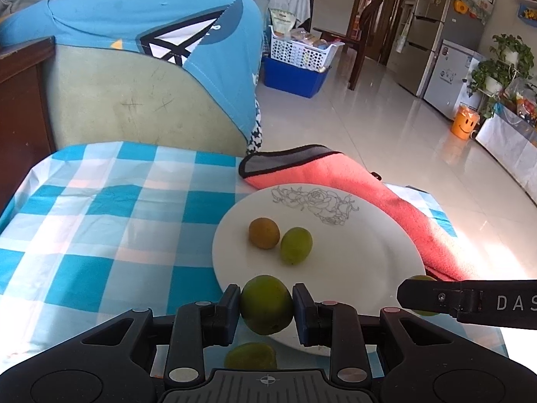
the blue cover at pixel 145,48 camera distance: 28.8 centimeters.
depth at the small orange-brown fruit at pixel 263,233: 25.5 centimeters.
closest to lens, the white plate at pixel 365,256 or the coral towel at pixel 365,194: The white plate.
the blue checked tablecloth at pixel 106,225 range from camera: 26.2 centimeters.
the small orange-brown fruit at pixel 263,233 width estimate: 2.9 centimeters.
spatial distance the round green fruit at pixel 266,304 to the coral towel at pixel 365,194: 24.3 centimeters.
